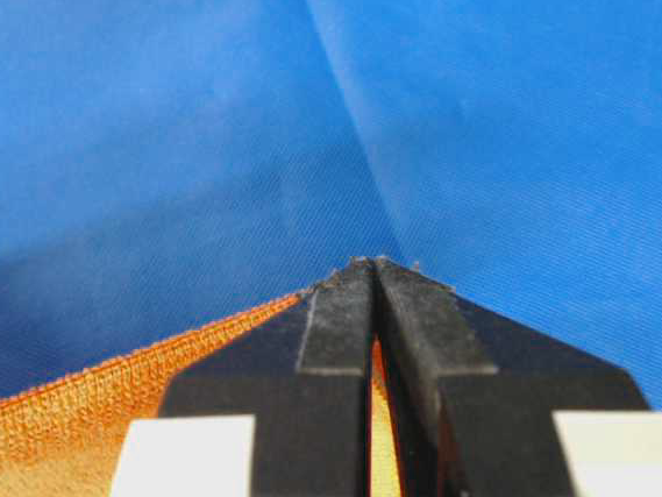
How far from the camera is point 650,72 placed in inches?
11.57

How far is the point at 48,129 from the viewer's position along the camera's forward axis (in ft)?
0.88

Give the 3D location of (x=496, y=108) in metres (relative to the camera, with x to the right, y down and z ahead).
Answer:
(0.062, -0.053, 0.284)

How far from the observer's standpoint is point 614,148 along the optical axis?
0.28m

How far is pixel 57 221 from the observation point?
260mm

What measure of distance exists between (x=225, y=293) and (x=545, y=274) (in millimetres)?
114

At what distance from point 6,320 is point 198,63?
0.368ft

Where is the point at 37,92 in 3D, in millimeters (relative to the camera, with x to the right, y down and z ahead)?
(-105, -56, 271)

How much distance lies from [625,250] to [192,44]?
17.6 cm

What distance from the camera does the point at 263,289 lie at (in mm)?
260

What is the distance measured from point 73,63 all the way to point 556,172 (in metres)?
0.18

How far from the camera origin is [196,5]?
11.19 inches

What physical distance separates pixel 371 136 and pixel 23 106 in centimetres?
12.4

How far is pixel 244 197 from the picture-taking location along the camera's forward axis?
267 mm

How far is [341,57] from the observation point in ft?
0.93

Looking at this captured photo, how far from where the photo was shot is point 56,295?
10.01 inches

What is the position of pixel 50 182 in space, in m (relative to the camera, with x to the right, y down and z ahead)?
(-0.097, -0.023, 0.263)

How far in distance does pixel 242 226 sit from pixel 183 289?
0.03 m
